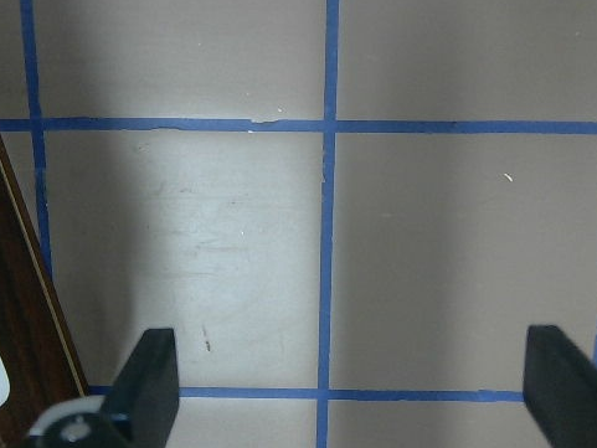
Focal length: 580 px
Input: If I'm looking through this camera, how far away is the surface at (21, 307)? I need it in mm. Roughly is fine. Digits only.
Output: 448
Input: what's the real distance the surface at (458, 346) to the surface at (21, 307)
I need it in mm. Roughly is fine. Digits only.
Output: 356
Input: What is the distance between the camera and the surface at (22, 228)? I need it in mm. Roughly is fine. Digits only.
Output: 472
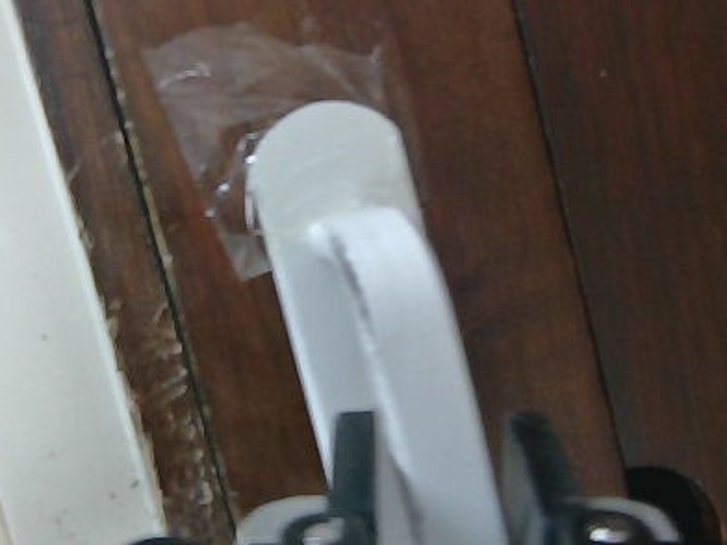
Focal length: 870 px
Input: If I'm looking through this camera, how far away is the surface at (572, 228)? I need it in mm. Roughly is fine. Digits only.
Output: 180
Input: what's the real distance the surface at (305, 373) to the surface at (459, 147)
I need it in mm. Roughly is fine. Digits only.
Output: 54
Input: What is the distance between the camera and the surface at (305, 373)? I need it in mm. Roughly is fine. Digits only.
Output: 165
